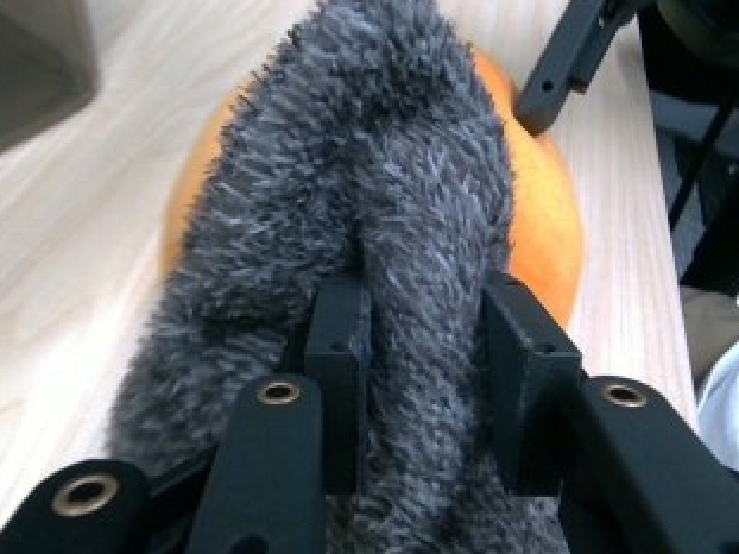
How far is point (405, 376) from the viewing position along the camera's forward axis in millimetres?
86

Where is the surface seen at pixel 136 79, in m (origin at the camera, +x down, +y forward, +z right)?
(-0.104, 0.272, -0.123)

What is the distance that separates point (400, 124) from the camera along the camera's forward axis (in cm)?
9.0

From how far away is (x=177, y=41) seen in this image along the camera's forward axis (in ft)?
0.968

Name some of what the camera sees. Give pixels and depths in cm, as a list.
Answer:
- ball (547, 215): 12.9 cm
- cloth (381, 170): 8.9 cm

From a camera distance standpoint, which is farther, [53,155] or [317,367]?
[53,155]

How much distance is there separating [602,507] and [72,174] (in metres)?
0.243

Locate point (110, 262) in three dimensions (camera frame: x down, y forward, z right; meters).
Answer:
(-0.006, 0.206, -0.103)

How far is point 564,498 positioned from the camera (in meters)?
0.074

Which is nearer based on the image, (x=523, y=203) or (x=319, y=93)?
(x=319, y=93)

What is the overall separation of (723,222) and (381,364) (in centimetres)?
48.9

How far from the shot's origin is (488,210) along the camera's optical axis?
91mm

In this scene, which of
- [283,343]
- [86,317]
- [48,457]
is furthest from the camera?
[86,317]

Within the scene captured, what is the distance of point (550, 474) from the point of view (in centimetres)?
7.8

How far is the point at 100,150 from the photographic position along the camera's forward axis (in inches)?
9.43

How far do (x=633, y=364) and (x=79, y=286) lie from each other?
0.221 meters

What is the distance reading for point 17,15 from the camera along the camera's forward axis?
0.242 meters
